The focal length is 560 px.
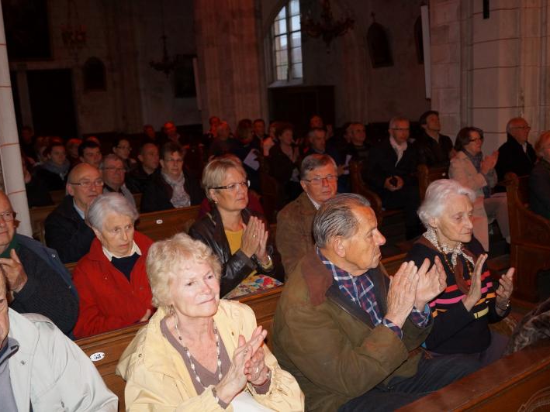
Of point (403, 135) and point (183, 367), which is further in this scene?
point (403, 135)

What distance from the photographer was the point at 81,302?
2.94 metres

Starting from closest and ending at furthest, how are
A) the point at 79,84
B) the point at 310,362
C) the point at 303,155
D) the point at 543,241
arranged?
the point at 310,362 < the point at 543,241 < the point at 303,155 < the point at 79,84

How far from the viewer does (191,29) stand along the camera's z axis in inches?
758

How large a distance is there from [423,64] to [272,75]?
21.7 ft

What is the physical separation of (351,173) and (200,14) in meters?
7.18

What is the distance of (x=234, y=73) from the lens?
1202 cm

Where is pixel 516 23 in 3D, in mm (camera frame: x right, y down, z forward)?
(2908, -2202, 6709)

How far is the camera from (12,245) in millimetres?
2901

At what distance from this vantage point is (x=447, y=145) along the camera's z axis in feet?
23.5

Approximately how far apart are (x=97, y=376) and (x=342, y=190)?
16.5 feet

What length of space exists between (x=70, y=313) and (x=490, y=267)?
374cm

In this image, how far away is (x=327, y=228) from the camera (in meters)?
2.42

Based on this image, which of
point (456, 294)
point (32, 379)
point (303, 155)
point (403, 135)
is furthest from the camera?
point (303, 155)

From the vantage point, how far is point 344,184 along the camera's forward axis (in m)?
7.32

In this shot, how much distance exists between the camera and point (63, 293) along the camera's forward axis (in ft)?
9.02

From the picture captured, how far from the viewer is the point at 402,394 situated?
2.44 meters

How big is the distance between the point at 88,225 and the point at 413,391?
213 cm

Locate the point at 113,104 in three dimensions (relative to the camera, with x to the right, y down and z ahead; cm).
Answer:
(-535, -338, 1878)

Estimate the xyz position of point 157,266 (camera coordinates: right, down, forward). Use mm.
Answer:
(-445, 228, 2148)

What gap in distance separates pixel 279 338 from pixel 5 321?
3.44 ft

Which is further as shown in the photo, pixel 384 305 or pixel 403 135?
pixel 403 135

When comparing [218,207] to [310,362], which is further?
[218,207]
